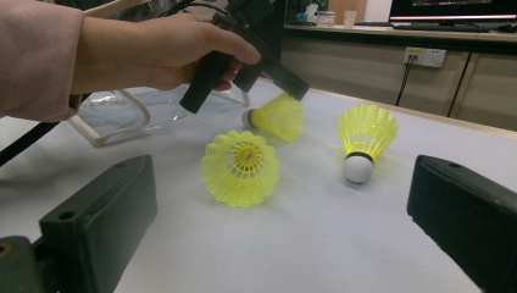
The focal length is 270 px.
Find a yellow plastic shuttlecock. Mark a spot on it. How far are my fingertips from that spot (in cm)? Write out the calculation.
Where the fingertips would meet: pixel (278, 166), depth ≈ 11.2 cm
Yellow plastic shuttlecock: pixel (239, 161), depth ≈ 26.0 cm
Ahead = object depth - fingertip depth = 26.0 - 11.2 = 14.8 cm
Right of the fingertips ≈ -2.7 cm
Down from the fingertips ≈ 0.6 cm
Total distance = sqrt(ahead^2 + right^2 + down^2) = sqrt(14.8^2 + (-2.7)^2 + 0.6^2) = 15.1 cm
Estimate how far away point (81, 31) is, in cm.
20.9
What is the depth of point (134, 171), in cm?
7.5
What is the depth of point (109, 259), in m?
0.063
